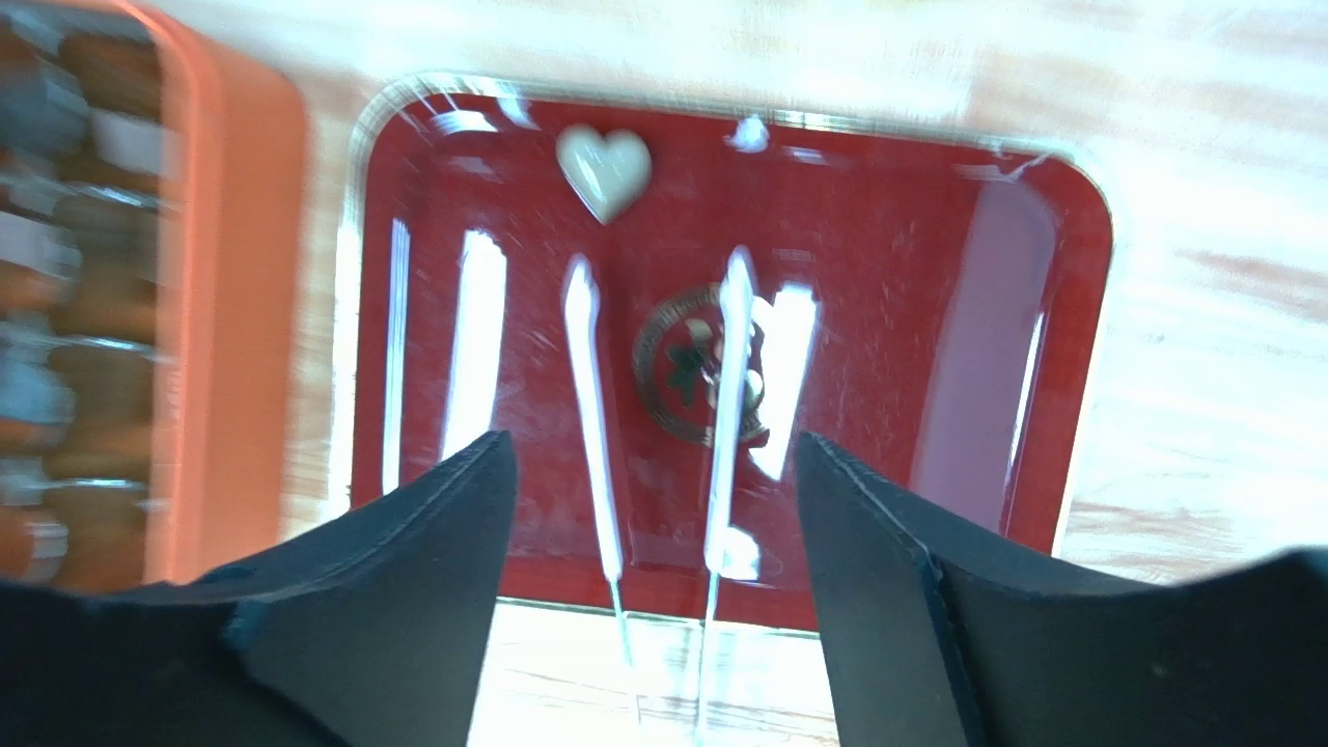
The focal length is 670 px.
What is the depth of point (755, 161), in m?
0.222
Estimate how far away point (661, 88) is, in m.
0.220
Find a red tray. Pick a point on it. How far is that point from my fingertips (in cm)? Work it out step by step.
Where the fingertips would meet: at (652, 448), depth ≈ 14.9 cm
Red tray: at (938, 234), depth ≈ 22.4 cm
Ahead = object depth − fingertip depth = 22.4 − 14.9 = 7.5 cm
Right of the fingertips ≈ 9.6 cm
Down from the fingertips ≈ -6.3 cm
Total distance = √(ahead² + right² + down²) = √(7.5² + 9.6² + (-6.3)²) = 13.7 cm
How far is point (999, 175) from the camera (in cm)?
22.1
